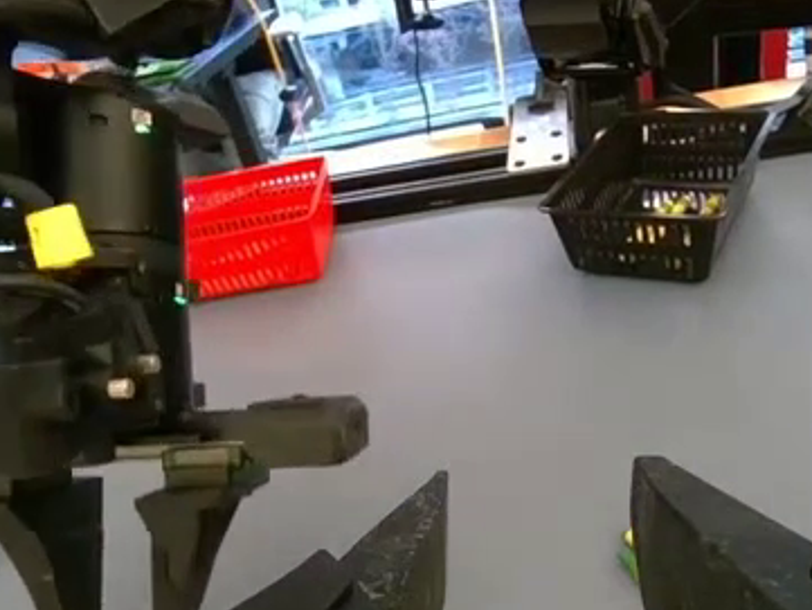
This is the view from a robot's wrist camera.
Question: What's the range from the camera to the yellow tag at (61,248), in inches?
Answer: Approximately 8.6 in.

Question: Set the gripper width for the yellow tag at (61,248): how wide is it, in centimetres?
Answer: Approximately 1.6 cm.

